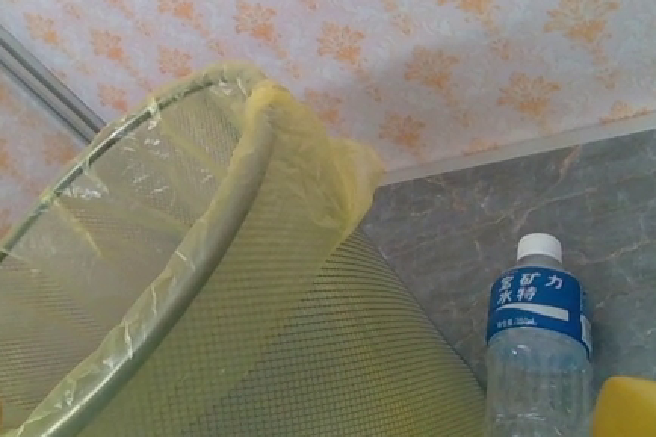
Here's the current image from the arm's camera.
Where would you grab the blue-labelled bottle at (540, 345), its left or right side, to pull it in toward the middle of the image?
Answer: left
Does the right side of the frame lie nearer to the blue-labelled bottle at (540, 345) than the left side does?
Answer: yes
